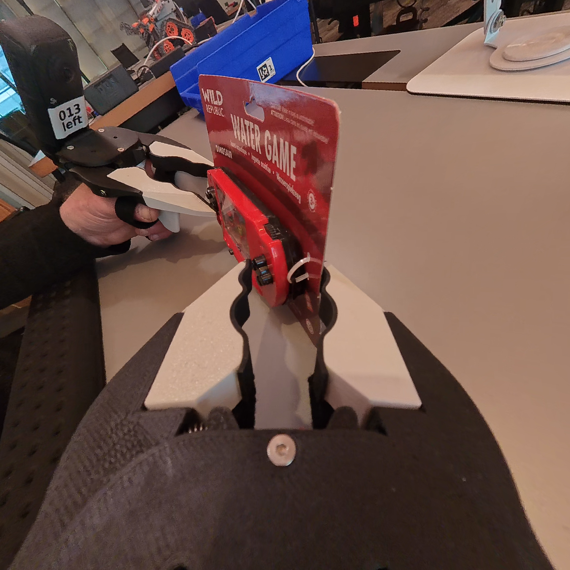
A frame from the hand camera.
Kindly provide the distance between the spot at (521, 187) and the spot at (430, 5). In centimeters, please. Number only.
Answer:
390.2
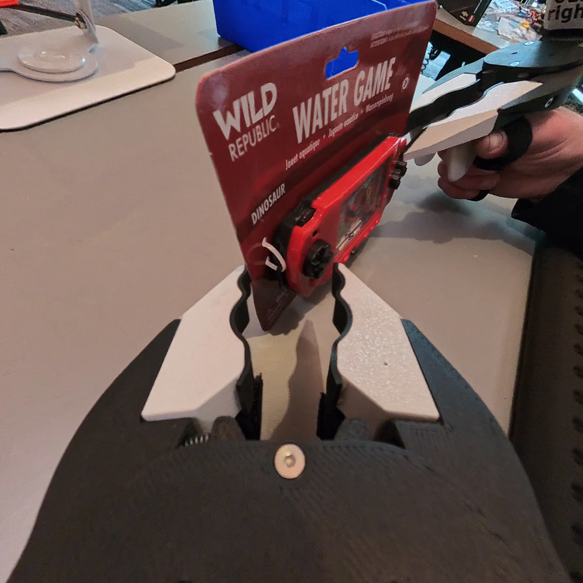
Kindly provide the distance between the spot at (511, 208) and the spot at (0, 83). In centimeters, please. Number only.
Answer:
60.2
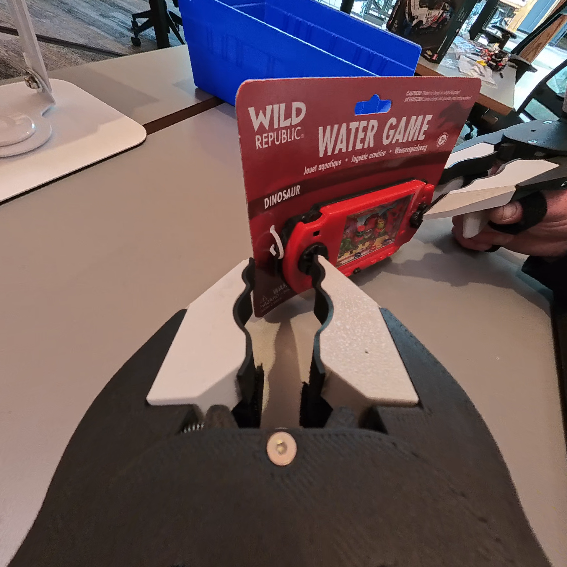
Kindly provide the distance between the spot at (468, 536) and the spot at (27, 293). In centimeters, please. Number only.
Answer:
25.0
